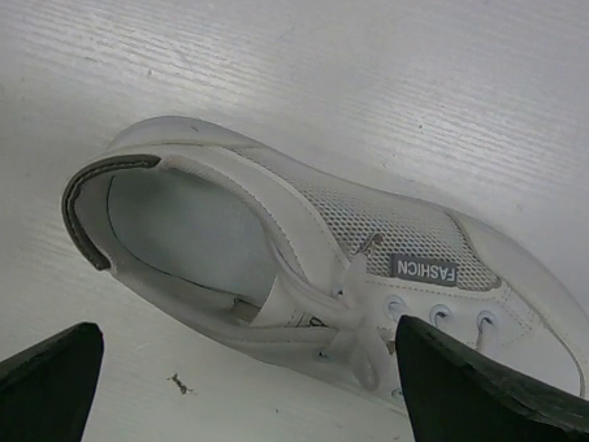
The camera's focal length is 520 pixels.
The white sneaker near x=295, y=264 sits 1.3 in from the gripper's fingertips.
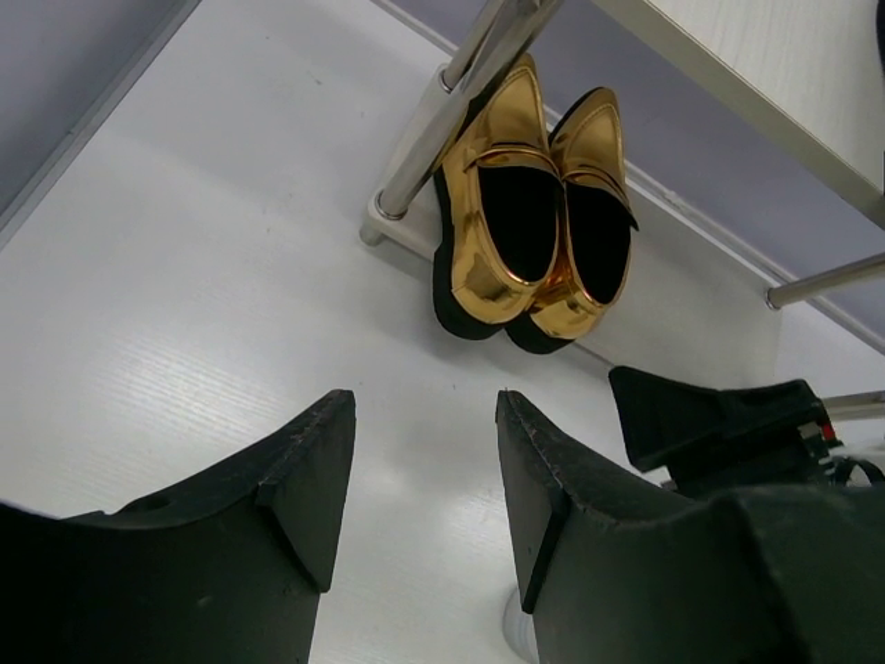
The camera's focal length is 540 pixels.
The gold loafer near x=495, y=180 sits 12.6 in from the gripper's fingertips.
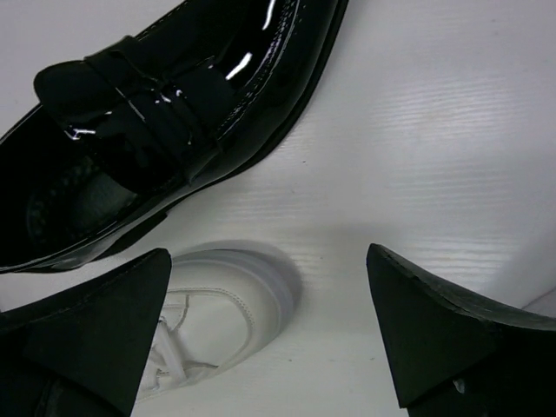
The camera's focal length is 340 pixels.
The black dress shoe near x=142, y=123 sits 3.8 in from the gripper's fingertips.
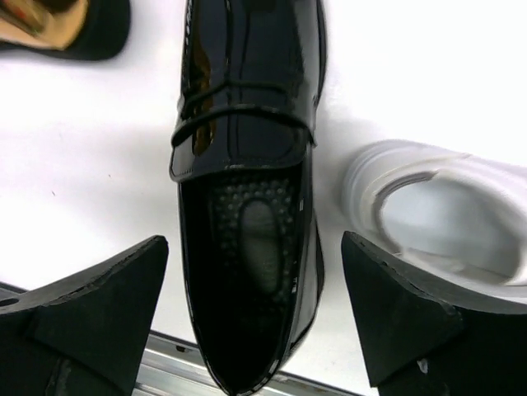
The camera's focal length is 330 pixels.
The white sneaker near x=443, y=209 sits 5.6 in from the gripper's fingertips.
